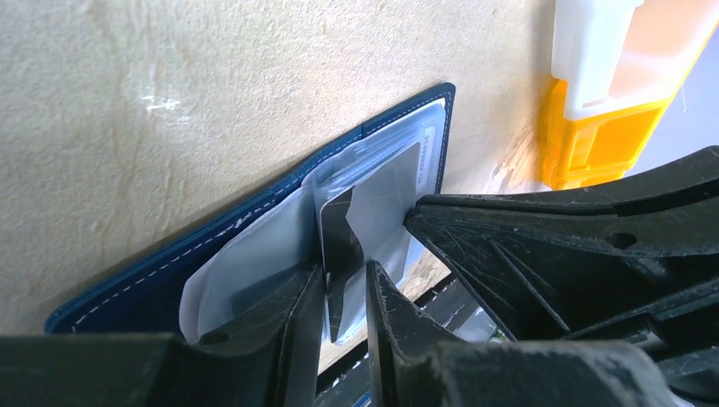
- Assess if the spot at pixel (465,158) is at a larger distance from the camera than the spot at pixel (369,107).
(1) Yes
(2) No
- 1
